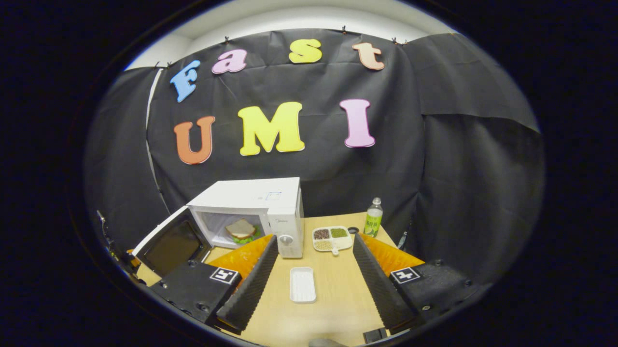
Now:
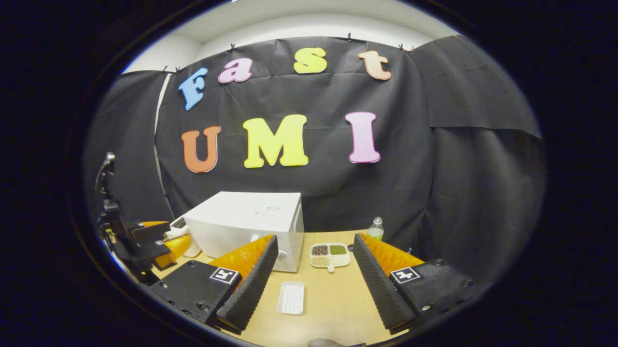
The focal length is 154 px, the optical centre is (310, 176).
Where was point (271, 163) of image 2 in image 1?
[268, 149]
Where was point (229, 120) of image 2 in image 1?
[223, 110]
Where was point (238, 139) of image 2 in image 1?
[233, 127]
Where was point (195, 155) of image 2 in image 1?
[188, 147]
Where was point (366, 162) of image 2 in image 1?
[361, 146]
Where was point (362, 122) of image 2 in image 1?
[357, 109]
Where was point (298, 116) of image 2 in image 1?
[293, 104]
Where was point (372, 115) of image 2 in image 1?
[366, 102]
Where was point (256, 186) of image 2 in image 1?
[253, 174]
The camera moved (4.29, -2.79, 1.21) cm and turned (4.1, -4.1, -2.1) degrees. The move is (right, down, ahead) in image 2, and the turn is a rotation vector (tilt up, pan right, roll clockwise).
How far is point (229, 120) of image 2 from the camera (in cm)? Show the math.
In image 1: (223, 110)
Lens distortion: too large to triangulate
Estimated depth ≈ 73.2 cm
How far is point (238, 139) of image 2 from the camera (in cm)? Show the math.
In image 1: (233, 127)
Lens distortion: too large to triangulate
Estimated depth ≈ 77.6 cm
